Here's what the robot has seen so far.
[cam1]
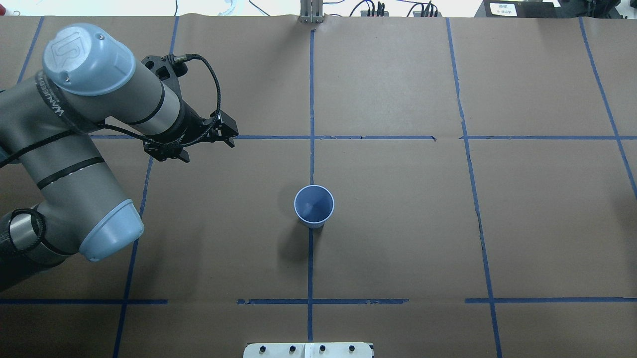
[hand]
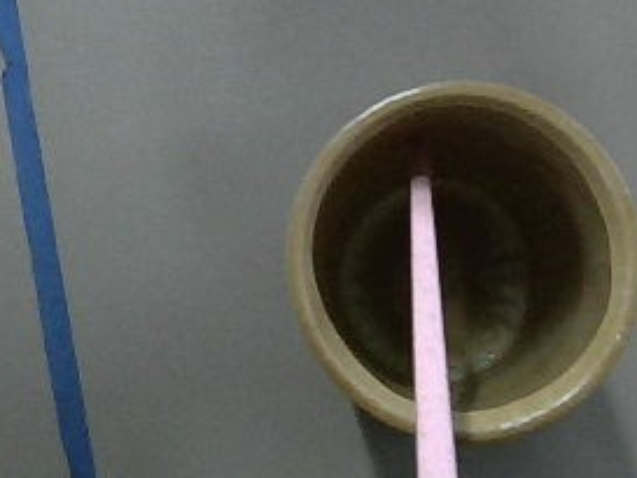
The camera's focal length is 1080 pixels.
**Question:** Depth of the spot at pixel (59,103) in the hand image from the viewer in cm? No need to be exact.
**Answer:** 39

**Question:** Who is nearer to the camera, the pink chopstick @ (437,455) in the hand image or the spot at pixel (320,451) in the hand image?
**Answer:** pink chopstick @ (437,455) in the hand image

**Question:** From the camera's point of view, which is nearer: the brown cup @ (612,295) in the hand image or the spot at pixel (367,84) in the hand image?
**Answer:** brown cup @ (612,295) in the hand image

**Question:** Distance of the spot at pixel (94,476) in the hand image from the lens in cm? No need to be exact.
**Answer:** 38

